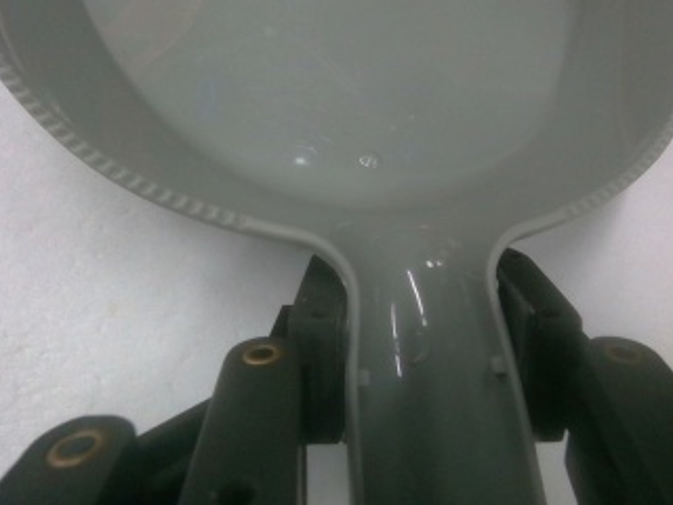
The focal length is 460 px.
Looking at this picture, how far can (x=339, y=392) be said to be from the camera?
76 millimetres

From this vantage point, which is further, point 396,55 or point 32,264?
point 396,55

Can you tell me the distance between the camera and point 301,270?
9.5 centimetres

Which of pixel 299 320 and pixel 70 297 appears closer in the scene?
pixel 299 320

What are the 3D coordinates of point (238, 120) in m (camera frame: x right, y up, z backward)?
(-0.025, 0.034, -0.122)

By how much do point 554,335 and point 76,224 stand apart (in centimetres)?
10.9

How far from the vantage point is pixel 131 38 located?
0.411ft

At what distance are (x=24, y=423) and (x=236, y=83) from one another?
97mm

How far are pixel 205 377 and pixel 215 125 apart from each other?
0.063 m

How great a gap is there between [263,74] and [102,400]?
9.5cm

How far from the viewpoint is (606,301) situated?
12.4 centimetres

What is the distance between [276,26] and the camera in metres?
0.142

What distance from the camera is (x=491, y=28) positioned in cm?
15.3

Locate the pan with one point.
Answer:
(348, 95)

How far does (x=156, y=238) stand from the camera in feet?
0.378

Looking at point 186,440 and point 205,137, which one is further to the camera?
point 205,137

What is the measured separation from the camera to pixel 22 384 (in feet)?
0.342

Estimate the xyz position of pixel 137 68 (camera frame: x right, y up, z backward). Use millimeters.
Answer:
(-52, 48, -123)
